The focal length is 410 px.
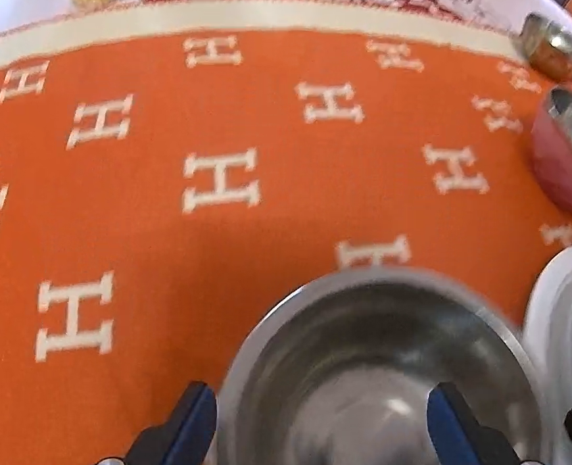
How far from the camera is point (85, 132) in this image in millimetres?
261

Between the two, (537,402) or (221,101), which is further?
(221,101)

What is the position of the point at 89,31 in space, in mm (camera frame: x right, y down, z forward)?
(-197, -207, 336)

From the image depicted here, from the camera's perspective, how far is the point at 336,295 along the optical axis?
0.543ft

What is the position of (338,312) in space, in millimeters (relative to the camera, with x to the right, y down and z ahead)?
(22, 34, 171)

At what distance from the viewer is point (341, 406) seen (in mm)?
184

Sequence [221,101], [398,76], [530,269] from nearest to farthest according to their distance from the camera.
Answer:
[530,269]
[221,101]
[398,76]

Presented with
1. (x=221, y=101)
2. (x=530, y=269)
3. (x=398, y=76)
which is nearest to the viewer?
(x=530, y=269)

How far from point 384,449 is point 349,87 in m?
0.272

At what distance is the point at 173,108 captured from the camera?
0.282 m

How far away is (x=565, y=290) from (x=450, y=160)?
13.1 cm

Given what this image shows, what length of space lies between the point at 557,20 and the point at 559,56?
384 mm

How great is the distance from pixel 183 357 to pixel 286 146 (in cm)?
15.5

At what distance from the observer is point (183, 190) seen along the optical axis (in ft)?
0.798

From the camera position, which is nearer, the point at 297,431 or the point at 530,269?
the point at 297,431

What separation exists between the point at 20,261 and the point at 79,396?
91mm

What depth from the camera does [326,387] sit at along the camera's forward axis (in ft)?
0.605

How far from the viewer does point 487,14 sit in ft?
1.661

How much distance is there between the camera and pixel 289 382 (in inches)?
6.57

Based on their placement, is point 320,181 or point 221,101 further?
point 221,101

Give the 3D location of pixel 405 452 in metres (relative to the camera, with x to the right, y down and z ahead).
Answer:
(0.059, 0.109, 0.175)

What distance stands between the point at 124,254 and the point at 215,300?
60 millimetres

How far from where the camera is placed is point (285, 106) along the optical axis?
0.973ft
